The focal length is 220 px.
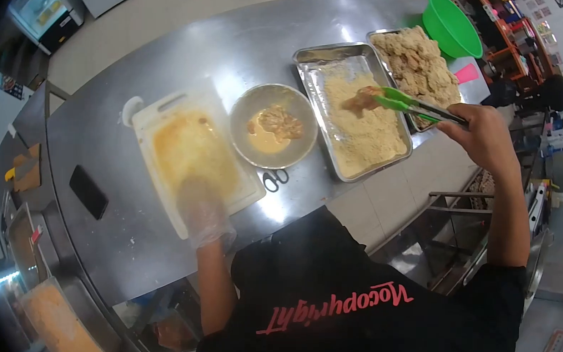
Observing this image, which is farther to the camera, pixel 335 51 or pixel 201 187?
pixel 335 51

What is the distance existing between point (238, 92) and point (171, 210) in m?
0.345

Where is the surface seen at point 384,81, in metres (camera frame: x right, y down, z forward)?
(0.313, -0.293, 0.576)

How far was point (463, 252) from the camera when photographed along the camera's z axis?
1467 mm

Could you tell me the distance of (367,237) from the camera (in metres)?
1.454

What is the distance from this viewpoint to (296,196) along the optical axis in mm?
557

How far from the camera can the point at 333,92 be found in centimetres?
58.0

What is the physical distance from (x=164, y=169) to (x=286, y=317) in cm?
43.6

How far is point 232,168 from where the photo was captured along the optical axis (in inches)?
20.23

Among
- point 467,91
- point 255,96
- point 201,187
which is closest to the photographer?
point 201,187

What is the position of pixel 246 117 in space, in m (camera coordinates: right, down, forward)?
(-0.085, -0.139, 0.512)

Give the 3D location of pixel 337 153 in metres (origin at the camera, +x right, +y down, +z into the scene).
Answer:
(0.146, -0.060, 0.557)

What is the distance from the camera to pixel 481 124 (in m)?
0.188

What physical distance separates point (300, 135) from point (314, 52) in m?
0.277

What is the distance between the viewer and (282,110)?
1.743 feet

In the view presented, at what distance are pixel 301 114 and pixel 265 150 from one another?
0.401 ft

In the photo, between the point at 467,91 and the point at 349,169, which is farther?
the point at 467,91

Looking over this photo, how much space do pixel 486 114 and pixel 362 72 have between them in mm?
489

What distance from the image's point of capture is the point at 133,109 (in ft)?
1.574

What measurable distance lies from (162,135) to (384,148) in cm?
60.1

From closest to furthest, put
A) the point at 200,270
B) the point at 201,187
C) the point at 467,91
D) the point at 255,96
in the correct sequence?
the point at 200,270, the point at 201,187, the point at 255,96, the point at 467,91

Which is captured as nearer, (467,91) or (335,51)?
(335,51)

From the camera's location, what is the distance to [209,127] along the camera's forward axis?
51.3 cm
